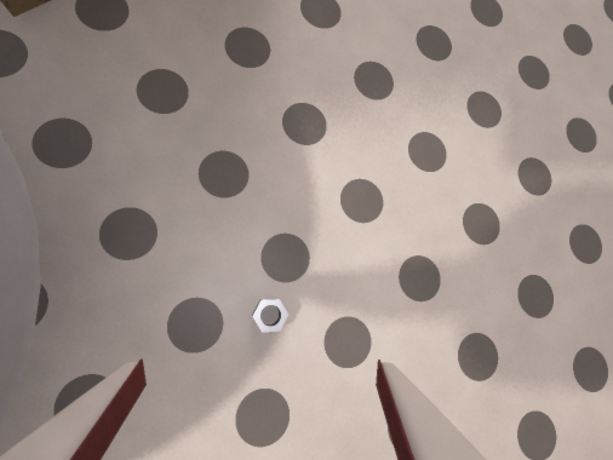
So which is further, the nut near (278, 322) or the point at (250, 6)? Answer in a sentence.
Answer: For the nut near (278, 322) versus the point at (250, 6), the deeper object is the point at (250, 6).
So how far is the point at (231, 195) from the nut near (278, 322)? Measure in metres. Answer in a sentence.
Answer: The estimated distance from the nut near (278, 322) to the point at (231, 195) is 0.06 m.
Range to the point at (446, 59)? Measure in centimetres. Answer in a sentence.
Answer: Looking through the camera, the point at (446, 59) is about 19 cm away.
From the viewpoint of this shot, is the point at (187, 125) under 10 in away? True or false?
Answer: True
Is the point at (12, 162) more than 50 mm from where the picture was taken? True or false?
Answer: True
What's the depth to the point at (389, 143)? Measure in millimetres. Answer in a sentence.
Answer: The point at (389, 143) sits 172 mm from the camera.
